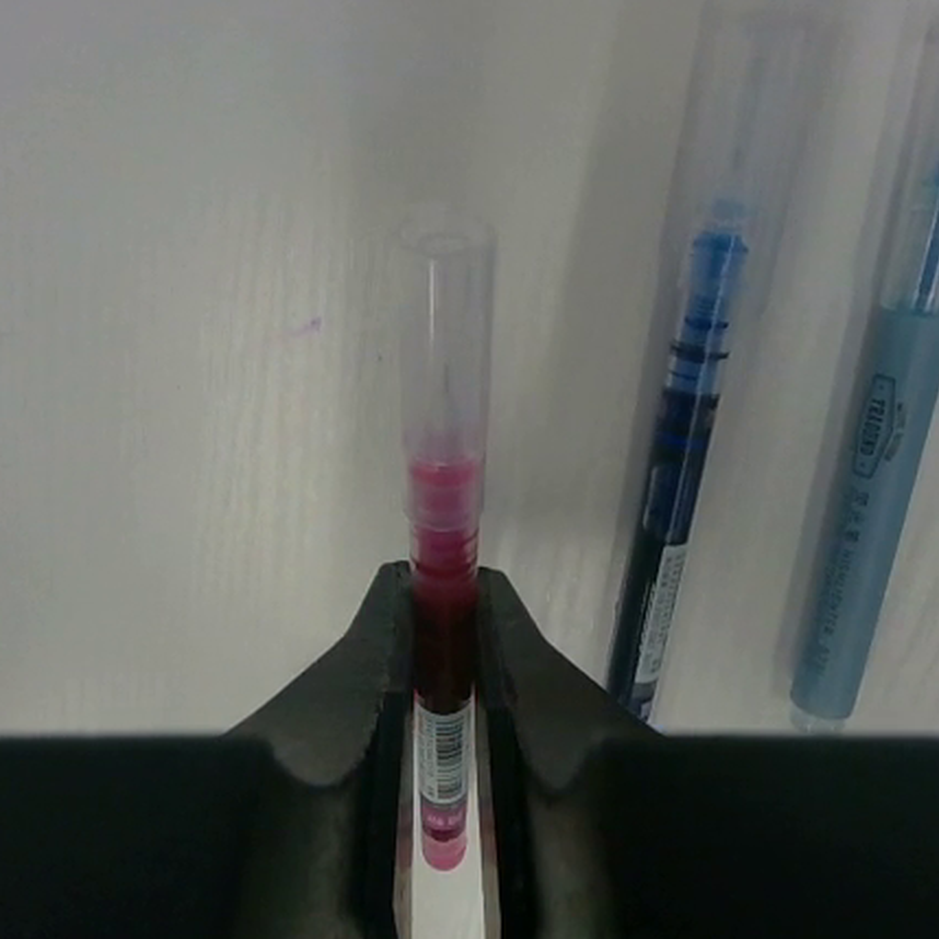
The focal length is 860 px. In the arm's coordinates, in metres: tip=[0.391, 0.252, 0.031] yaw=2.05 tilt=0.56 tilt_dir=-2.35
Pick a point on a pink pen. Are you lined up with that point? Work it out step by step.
Pink pen: at (445, 248)
Where the gripper would land: (467, 538)
Error right in the image: about -0.003 m
Error up in the image: about 0.055 m
Image right, in the arm's axes = (cos(yaw), sin(yaw)) = (cos(2.05), sin(2.05)) = (-0.461, 0.887)
Image up, in the arm's axes = (-sin(yaw), cos(yaw)) = (-0.887, -0.461)
Move = error right * image right + error up * image up = -0.003 * (-0.461, 0.887) + 0.055 * (-0.887, -0.461) = (-0.047, -0.028) m
Goal = tip + move = (0.391, 0.252) + (-0.047, -0.028) = (0.344, 0.224) m
Distance to move = sqrt((-0.047)^2 + (-0.028)^2) = 0.055 m
Lined up (within 0.02 m)? 0.055 >= 0.02, so no
